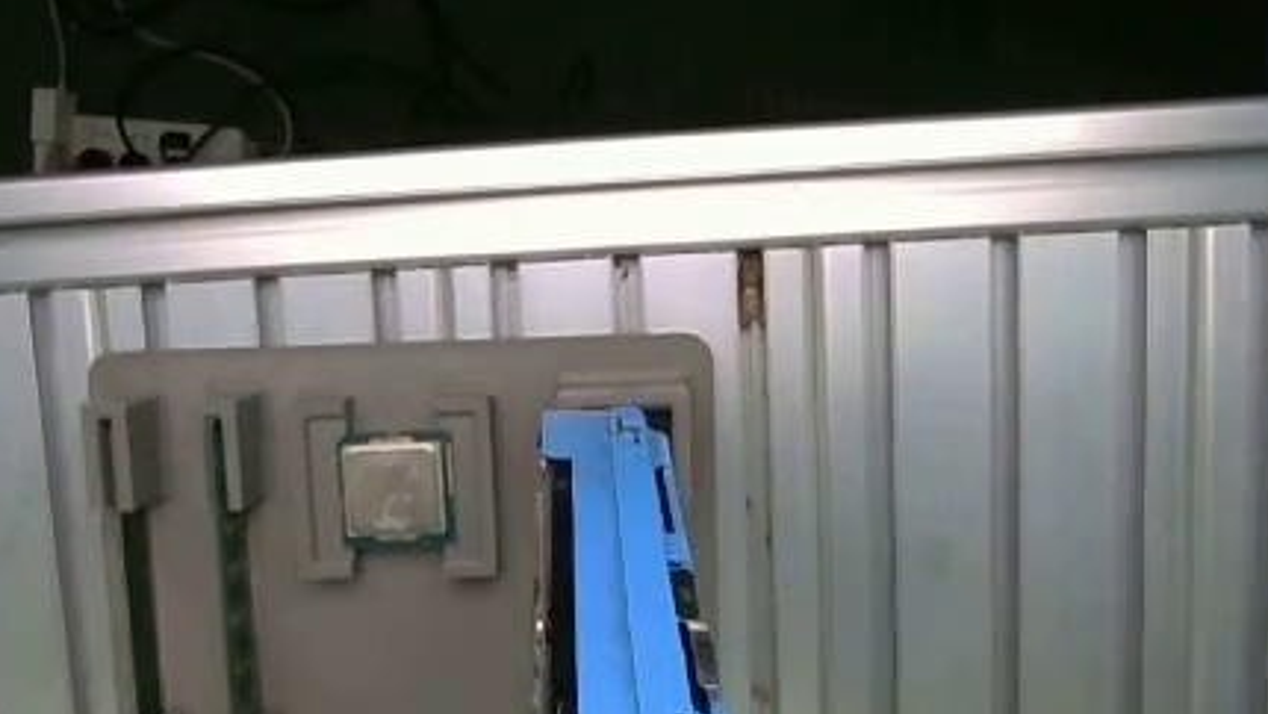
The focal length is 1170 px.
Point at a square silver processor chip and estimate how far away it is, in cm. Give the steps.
Pixel: (396, 482)
Edges: (394, 434), (397, 543)
Size in pixels = √((397 - 394)² + (543 - 434)²) = 109 px
Actual size ≈ 3.6 cm
Depth = focal length · actual size / size in pixels = 1170 · 3.6 / 109 = 38.6 cm
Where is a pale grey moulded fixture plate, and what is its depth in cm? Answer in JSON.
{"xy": [201, 691], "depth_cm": 40.0}
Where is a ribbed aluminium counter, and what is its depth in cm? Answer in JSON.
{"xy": [1089, 570], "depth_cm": 38.0}
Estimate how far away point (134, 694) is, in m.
0.388
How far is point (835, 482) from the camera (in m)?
0.383
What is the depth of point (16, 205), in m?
0.392
